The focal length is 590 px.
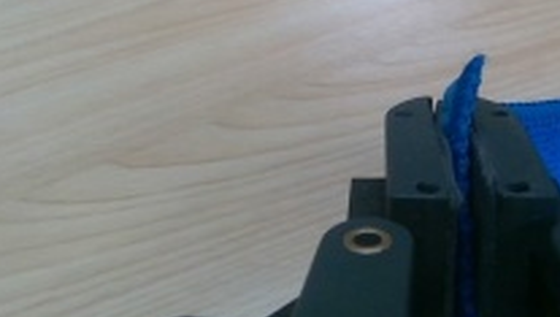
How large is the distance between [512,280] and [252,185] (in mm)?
100

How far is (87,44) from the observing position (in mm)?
200

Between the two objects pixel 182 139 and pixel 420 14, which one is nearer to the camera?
pixel 182 139

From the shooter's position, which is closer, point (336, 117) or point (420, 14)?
point (336, 117)

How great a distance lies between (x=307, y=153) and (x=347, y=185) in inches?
0.62

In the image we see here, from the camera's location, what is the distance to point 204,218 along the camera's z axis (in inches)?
6.40

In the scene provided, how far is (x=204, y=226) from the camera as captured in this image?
16.1 centimetres

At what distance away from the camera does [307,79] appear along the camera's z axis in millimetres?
187

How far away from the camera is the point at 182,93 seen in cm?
18.7

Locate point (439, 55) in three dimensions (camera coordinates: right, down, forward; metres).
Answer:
(0.053, -0.034, 0.189)

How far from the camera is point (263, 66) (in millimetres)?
191

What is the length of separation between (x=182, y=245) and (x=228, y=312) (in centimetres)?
2.2

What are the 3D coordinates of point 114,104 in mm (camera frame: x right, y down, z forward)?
(-48, -17, 186)

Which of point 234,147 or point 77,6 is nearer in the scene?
point 234,147

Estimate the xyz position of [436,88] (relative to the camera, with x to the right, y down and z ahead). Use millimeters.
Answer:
(50, -22, 181)

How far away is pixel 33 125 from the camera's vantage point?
183 millimetres

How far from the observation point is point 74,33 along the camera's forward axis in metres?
0.20

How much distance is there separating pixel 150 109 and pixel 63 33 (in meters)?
0.05

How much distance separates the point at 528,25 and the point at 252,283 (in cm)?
12.9

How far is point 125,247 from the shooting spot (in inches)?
6.28
